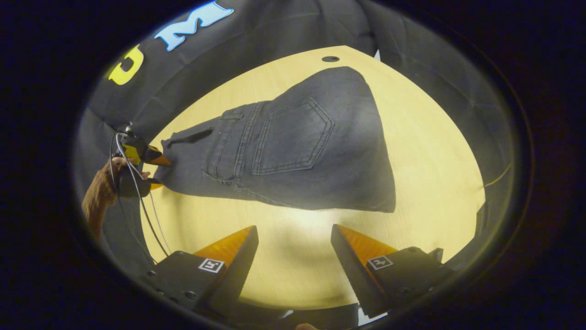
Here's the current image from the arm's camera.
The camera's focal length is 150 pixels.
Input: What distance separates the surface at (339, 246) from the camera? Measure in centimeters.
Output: About 11.7 cm.
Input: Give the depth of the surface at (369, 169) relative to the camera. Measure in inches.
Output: About 5.3 in.
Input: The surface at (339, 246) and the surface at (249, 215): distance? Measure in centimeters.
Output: About 15.2 cm.
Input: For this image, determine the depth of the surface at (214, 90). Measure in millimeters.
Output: About 458 mm.
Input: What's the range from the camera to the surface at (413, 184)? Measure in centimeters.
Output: About 15.7 cm.
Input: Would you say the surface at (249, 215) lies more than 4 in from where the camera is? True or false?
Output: True.
